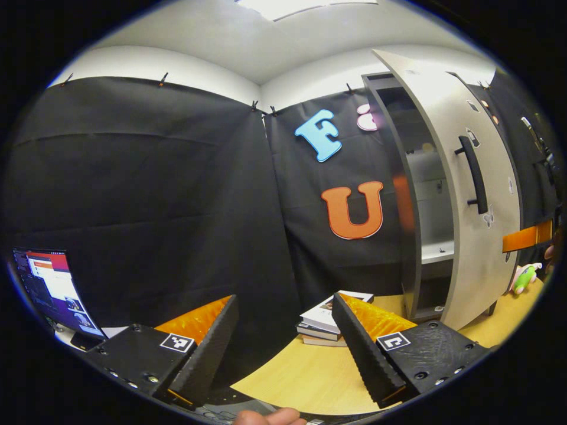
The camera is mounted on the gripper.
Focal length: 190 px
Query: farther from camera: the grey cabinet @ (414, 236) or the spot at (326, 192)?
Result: The spot at (326, 192).
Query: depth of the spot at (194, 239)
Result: 691 mm.
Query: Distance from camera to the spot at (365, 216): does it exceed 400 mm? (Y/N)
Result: Y.
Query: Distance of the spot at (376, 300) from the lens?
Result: 720 mm.
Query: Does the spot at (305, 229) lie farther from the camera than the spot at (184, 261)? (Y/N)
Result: Y.
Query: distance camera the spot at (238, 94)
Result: 1469 mm.
